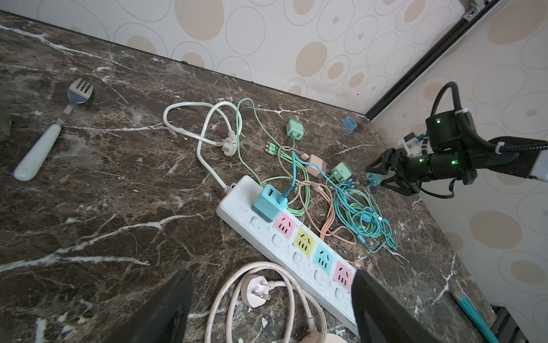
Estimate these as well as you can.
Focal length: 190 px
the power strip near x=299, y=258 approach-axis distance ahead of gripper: 14.7 cm
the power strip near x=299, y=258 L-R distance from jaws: right: 4.6 cm
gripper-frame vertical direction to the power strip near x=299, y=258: down
